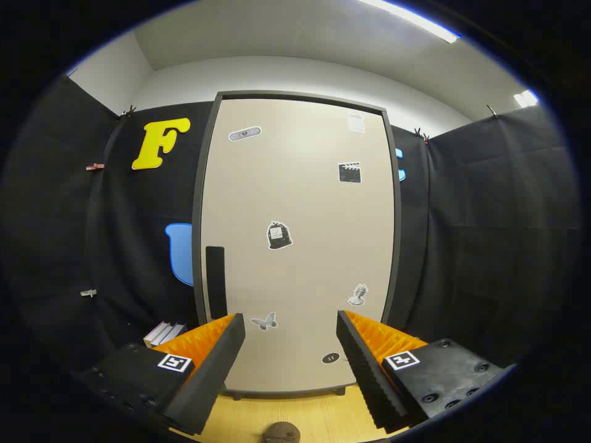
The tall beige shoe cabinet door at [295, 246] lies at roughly 33.3 cm from the camera.
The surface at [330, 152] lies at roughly 33.9 cm from the camera.
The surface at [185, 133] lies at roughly 74.5 cm from the camera.
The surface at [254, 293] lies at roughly 32.4 cm from the camera.
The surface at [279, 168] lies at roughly 33.1 cm from the camera.
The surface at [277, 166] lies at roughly 33.1 cm from the camera.
